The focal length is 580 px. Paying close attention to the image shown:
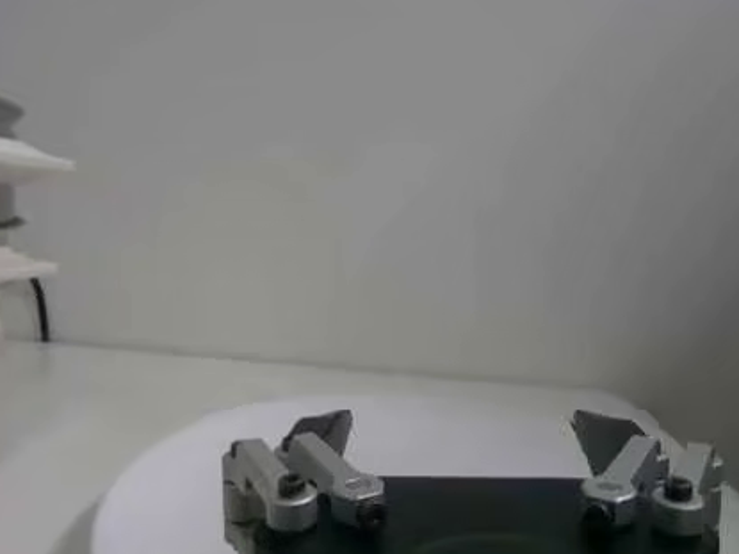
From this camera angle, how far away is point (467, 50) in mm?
621

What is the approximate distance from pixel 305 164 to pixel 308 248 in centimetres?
9.0

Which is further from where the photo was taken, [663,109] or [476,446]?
[663,109]

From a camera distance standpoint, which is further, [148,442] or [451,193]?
[451,193]

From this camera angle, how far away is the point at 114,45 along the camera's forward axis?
0.63 meters

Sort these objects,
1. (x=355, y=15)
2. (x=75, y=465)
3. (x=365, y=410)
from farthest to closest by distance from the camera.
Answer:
1. (x=355, y=15)
2. (x=365, y=410)
3. (x=75, y=465)

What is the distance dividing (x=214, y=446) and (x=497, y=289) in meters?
0.38

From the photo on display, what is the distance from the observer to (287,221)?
65.1 centimetres

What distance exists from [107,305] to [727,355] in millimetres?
727

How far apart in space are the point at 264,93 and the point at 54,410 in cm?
35.7

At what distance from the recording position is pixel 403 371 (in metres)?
0.68

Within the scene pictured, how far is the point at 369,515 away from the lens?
147 millimetres

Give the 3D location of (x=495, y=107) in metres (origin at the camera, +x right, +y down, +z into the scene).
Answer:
(0.140, -0.185, 0.629)

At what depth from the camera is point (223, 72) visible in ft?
2.06

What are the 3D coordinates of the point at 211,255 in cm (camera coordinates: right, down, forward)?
(-17.0, -2.3, 65.9)

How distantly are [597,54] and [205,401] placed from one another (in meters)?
0.54

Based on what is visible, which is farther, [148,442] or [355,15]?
[355,15]

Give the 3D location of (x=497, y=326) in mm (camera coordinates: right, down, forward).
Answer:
(151, 58, 669)

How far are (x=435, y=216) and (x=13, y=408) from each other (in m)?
0.42

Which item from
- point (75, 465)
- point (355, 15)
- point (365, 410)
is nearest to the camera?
point (75, 465)

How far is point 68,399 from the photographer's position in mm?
510

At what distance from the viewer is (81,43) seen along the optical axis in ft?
2.07

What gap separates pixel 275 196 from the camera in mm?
645
